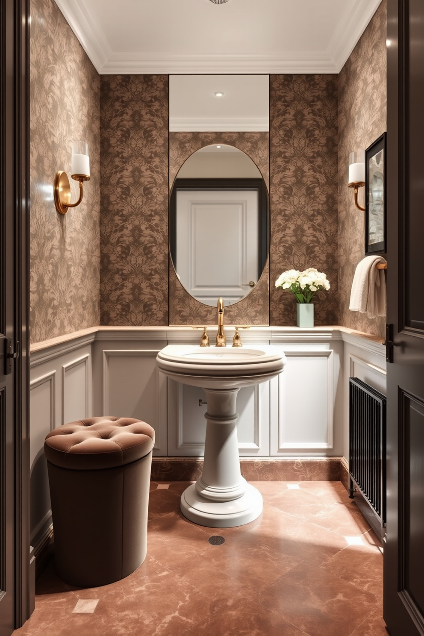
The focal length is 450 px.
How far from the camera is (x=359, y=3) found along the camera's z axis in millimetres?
2207

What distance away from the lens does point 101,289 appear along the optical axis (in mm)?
2855

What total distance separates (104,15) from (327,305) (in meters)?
2.04

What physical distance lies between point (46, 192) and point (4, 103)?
2.03 feet

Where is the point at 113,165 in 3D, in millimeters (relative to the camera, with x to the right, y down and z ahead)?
(-618, -955, 2822)

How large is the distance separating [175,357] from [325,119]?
5.95 feet

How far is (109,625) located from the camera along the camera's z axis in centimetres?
151

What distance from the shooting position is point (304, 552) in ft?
6.41

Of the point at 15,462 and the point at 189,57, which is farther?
the point at 189,57

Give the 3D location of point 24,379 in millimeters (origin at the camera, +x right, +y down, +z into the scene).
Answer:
(-632, 208, 1522)

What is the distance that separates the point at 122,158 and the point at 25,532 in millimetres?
2151

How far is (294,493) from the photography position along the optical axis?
255cm

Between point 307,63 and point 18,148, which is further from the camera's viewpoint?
point 307,63

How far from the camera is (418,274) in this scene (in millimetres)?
1294

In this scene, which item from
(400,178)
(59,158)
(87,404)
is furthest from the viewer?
(87,404)

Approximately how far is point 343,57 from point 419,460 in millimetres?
2370

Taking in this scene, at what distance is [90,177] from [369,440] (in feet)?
6.68

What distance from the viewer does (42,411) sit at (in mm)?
1896

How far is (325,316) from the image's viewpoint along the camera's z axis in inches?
113

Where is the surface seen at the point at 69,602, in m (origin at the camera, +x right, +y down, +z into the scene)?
(-0.52, 1.02, 1.63)

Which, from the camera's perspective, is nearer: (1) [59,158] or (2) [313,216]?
(1) [59,158]

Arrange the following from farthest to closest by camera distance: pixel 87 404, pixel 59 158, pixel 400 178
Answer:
pixel 87 404
pixel 59 158
pixel 400 178

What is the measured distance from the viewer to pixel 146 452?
1792 millimetres
